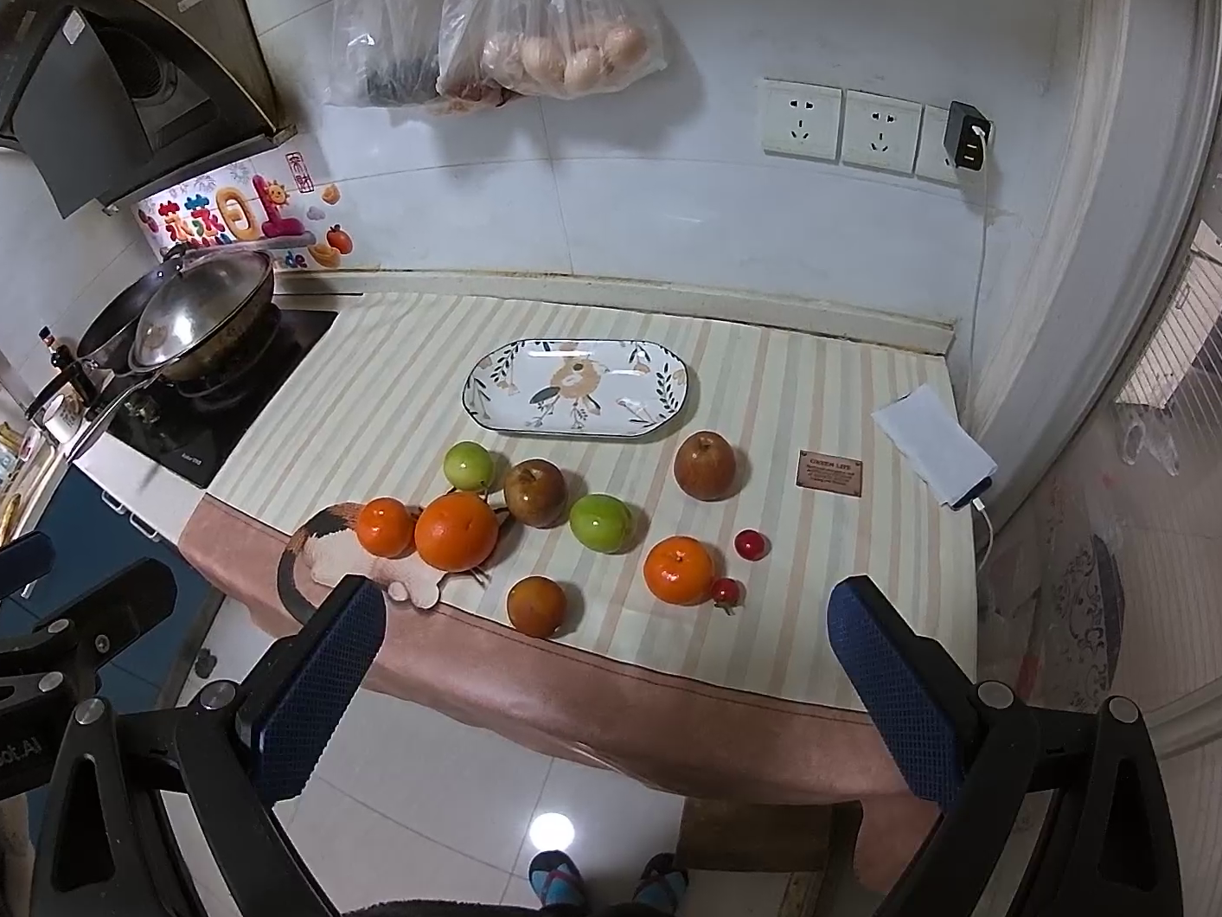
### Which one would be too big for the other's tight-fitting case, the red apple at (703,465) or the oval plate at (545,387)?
the oval plate

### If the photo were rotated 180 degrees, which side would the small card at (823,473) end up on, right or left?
left

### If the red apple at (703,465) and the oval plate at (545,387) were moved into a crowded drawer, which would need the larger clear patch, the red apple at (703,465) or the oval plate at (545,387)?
the oval plate

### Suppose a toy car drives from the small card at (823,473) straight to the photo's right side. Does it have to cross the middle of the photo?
no

